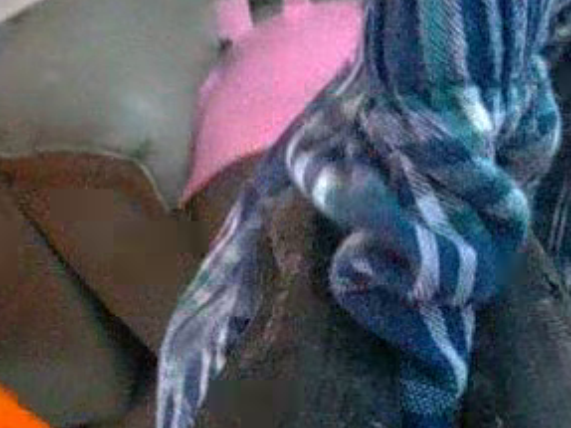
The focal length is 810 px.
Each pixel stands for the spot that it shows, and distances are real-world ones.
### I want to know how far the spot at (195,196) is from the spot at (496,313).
738 millimetres

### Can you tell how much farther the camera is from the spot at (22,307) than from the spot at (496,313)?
900 millimetres

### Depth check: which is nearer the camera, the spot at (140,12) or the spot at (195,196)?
the spot at (195,196)

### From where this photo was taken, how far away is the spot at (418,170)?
64 millimetres

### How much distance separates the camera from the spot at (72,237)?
894 millimetres

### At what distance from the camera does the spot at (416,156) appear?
64 millimetres

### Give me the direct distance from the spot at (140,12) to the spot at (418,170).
918 millimetres

